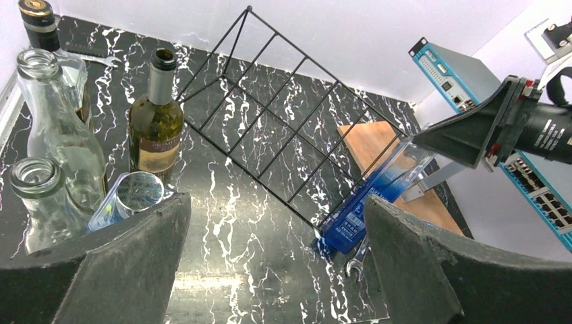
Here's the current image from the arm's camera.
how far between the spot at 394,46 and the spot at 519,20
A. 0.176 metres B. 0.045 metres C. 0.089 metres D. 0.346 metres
D. 0.346 metres

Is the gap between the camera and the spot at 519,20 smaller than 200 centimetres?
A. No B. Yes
B. Yes

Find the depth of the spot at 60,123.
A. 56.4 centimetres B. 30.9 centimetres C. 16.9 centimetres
B. 30.9 centimetres

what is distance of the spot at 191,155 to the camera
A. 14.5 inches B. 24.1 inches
B. 24.1 inches

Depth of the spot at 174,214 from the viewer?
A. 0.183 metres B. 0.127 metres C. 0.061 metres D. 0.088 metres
B. 0.127 metres

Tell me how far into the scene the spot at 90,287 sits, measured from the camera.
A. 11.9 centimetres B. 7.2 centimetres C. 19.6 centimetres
B. 7.2 centimetres

